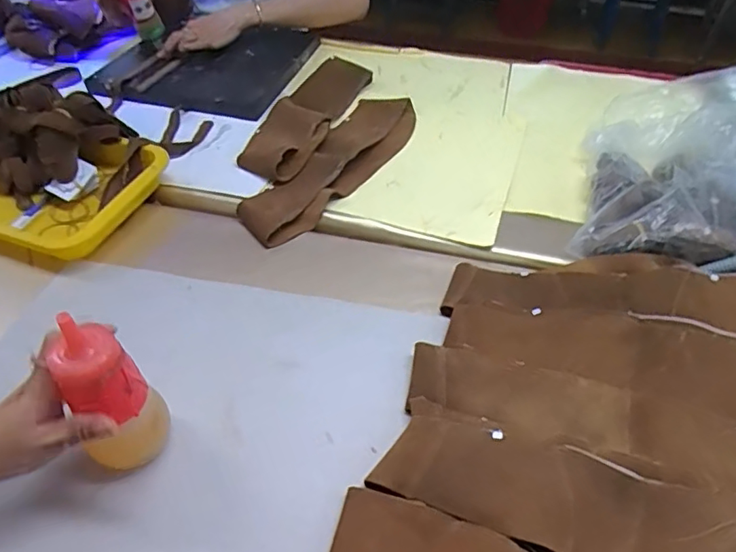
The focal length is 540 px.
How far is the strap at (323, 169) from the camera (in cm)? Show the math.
Edges: (251, 234), (410, 99)
Actual size ≈ 28.9 cm
Size in the image = sqrt((410 - 251)^2 + (234 - 99)^2) = 209 px
Distance = focal length * actual size / size in the image = 540 * 28.9 / 209 = 74.7 cm
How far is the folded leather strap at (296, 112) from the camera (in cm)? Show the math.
Edges: (348, 61), (256, 175)
Actual size ≈ 22.0 cm
Size in the image = sqrt((348 - 256)^2 + (175 - 61)^2) = 146 px
Distance = focal length * actual size / size in the image = 540 * 22.0 / 146 = 81.4 cm
